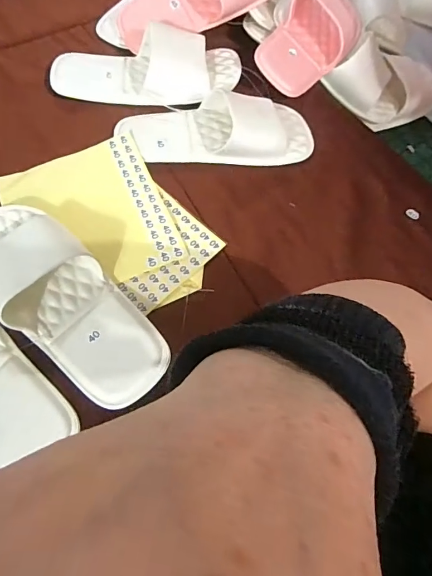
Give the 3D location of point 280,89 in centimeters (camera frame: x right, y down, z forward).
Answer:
(7.9, -24.7, 49.1)

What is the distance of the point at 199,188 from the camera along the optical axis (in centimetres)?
43.7

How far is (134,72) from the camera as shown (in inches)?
19.45

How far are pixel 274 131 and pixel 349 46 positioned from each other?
23.3 cm

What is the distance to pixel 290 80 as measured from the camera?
50.2 cm

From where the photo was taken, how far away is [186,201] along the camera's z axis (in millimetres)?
429

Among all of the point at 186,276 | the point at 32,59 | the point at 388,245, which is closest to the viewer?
the point at 186,276

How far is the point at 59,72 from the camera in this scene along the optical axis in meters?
0.476

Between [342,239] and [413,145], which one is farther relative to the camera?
[413,145]

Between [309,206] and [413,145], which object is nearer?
[309,206]

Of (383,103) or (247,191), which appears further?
(383,103)

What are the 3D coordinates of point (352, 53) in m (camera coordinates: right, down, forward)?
(0.189, -0.330, 0.560)

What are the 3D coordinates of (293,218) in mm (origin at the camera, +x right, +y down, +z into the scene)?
(82, -77, 439)

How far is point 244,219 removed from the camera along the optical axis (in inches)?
16.83

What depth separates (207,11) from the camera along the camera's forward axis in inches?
19.83

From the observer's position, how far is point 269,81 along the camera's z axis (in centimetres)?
48.2

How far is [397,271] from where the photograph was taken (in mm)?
426

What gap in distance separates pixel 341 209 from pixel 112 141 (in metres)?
0.267

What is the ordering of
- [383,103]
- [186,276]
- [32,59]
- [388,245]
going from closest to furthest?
[186,276]
[388,245]
[32,59]
[383,103]

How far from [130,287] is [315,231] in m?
0.203

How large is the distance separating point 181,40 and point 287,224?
0.871 feet

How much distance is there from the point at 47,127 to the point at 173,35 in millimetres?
190

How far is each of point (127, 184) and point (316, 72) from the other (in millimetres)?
317
